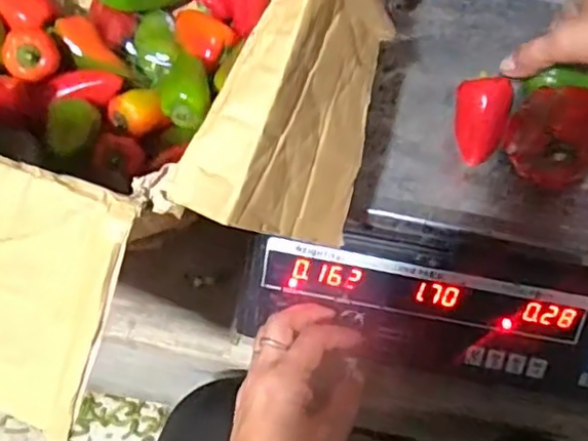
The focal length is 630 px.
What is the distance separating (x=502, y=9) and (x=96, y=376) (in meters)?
0.722

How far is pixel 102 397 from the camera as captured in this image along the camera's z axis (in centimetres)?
91.8

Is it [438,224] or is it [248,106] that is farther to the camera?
[438,224]

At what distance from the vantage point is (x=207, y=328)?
1.712ft

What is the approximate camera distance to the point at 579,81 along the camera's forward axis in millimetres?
450

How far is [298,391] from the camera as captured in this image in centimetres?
40.5

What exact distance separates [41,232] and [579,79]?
377 mm

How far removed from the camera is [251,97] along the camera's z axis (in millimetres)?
273

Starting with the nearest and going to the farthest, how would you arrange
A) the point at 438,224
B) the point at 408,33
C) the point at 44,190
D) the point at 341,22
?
the point at 44,190, the point at 341,22, the point at 438,224, the point at 408,33

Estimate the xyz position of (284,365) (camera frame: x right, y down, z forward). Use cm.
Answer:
(-0.5, 9.5, 41.9)

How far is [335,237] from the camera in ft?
1.156

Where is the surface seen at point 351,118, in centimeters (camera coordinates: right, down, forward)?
(3.2, -5.6, 34.4)

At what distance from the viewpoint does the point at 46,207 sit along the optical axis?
26.7 cm

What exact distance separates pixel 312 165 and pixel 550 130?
0.174m

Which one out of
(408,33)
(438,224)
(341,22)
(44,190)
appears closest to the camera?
(44,190)

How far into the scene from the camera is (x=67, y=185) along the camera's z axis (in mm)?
264

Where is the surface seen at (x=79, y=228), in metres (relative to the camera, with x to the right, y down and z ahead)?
(-0.087, 0.003, 0.267)

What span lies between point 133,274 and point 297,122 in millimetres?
311

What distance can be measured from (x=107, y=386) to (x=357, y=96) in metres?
0.717

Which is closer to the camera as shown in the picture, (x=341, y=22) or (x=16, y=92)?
(x=341, y=22)

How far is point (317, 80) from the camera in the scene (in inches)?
11.95

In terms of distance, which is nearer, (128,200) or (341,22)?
(128,200)
